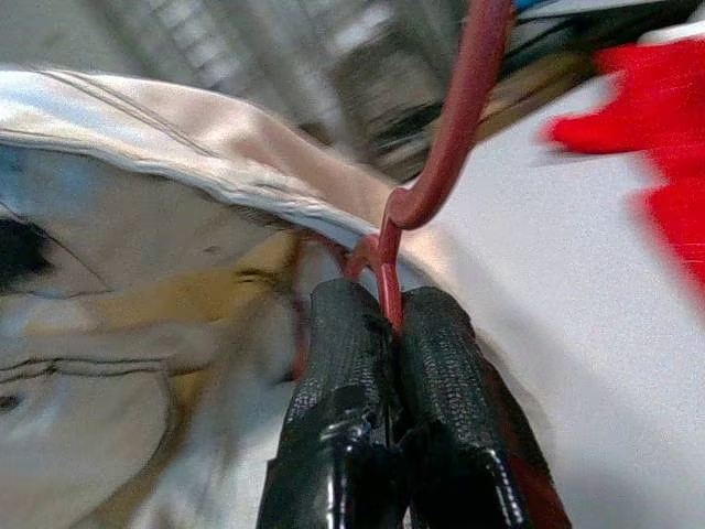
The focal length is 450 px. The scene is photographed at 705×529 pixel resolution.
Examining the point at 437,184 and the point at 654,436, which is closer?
the point at 437,184

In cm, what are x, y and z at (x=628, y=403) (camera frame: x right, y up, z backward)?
(12.0, -6.2, -19.6)

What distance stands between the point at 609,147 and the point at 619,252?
149 millimetres

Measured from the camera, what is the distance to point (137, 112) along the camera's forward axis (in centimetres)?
14.1

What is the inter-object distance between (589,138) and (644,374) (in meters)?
0.267

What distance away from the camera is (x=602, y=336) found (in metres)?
0.233

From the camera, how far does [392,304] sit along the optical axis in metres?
0.083

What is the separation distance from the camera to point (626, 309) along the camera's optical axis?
0.785 feet

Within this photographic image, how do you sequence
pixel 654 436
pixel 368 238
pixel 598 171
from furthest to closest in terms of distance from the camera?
pixel 598 171 → pixel 654 436 → pixel 368 238

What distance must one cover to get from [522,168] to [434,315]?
418 mm

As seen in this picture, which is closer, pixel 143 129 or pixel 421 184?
pixel 421 184

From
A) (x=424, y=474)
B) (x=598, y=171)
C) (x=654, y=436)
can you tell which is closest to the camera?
(x=424, y=474)

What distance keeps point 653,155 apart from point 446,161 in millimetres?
348

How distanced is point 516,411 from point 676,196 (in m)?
0.278

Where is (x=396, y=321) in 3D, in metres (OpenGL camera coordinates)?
(0.008, -0.010, -0.079)

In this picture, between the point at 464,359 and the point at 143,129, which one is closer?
the point at 464,359

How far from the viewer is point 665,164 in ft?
1.041

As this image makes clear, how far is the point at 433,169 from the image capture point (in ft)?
0.216

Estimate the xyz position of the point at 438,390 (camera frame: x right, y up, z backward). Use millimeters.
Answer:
(12, -18, -62)

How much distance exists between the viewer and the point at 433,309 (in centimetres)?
7.9

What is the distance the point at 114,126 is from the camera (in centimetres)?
13.3

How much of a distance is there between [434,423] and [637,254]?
0.263 m

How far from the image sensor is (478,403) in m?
0.060
